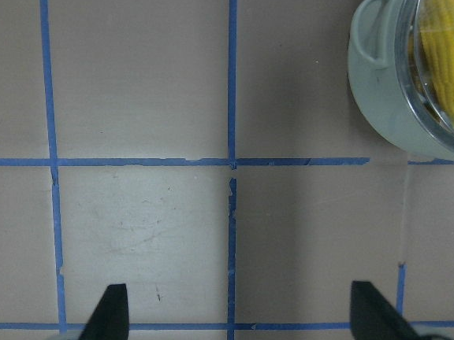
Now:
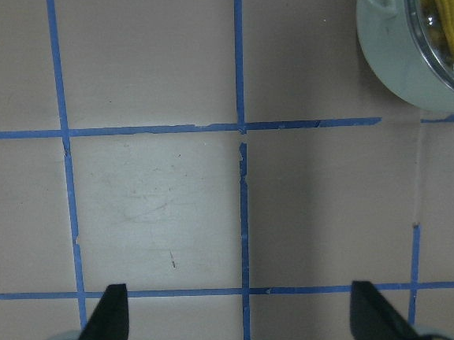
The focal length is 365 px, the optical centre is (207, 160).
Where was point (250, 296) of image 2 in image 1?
[235, 331]
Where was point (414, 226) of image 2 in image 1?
[400, 265]
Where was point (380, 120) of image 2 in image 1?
[368, 161]
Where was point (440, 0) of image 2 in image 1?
[429, 51]
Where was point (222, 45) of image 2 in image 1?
[215, 81]
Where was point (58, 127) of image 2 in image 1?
[47, 156]
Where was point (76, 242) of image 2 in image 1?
[60, 272]
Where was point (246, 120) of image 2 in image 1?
[236, 156]
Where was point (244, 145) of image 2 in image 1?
[234, 180]
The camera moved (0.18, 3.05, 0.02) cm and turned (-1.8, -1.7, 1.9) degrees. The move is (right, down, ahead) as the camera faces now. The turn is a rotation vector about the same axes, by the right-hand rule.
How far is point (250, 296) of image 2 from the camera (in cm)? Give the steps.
Same point in image 1: (235, 331)
Lens distortion: small
With the camera's turn undone = (235, 331) rotated by (1.8, 1.7, -1.9) degrees = (251, 317)
Disparity in y = 317 - 296 = 21 px
Pixels from centre = 317 - 160 = 157 px
Depth = (focal length × move down - pixels from centre × move ahead) / disparity = (365 × 3.05 - 157 × 0.02) / 21 = (1113.25 - 3.14) / 21 = 1110.11 / 21 = 52.9 cm
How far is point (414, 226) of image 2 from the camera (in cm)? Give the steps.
Same point in image 1: (400, 265)
Lens distortion: small
With the camera's turn undone = (400, 265) rotated by (1.8, 1.7, -1.9) degrees = (416, 248)
Disparity in y = 248 - 226 = 22 px
Pixels from centre = 248 - 160 = 88 px
Depth = (focal length × move down - pixels from centre × move ahead) / disparity = (365 × 3.05 - 88 × 0.02) / 22 = (1113.25 - 1.76) / 22 = 1111.49 / 22 = 50.5 cm
